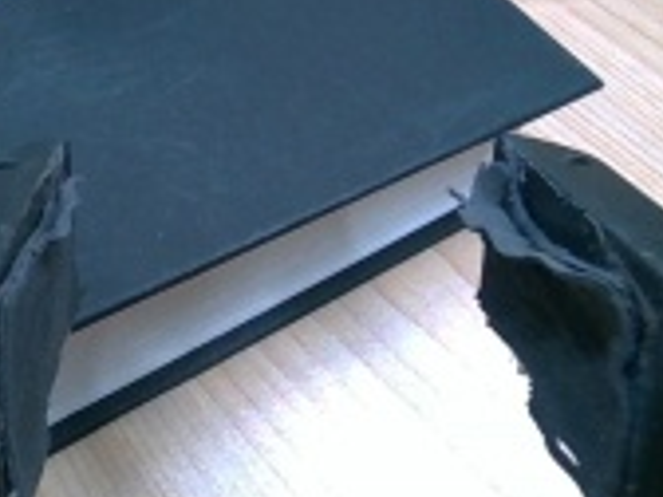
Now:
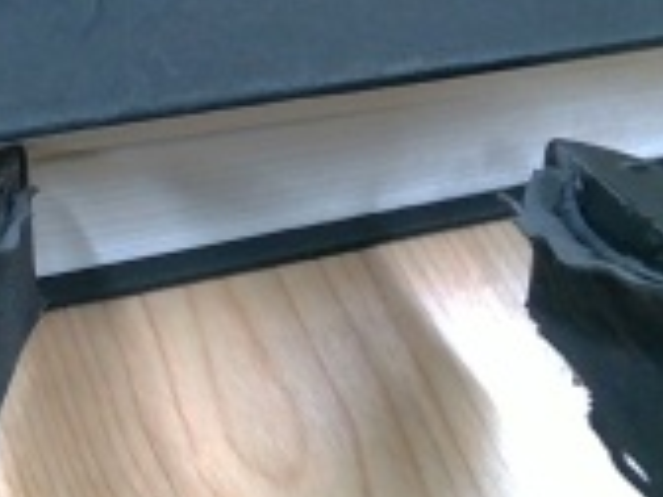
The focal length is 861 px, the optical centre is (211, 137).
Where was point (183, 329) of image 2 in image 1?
out of view
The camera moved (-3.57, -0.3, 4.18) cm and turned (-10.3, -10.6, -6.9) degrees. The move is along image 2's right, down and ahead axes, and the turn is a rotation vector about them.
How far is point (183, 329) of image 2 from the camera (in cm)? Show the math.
Match in image 1: out of view, so can't triangulate
Estimated depth ≈ 11.6 cm
